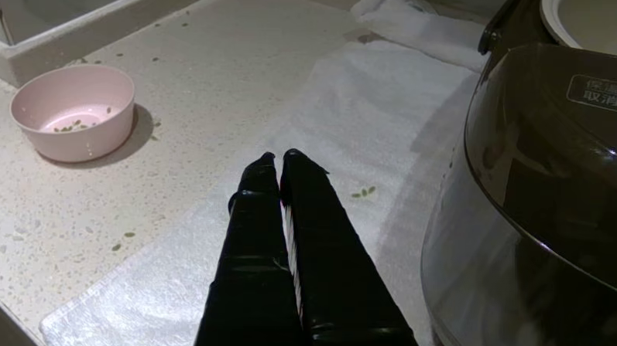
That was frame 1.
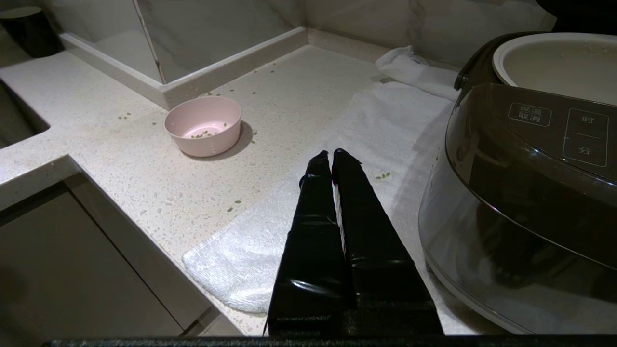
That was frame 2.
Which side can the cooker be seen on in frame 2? right
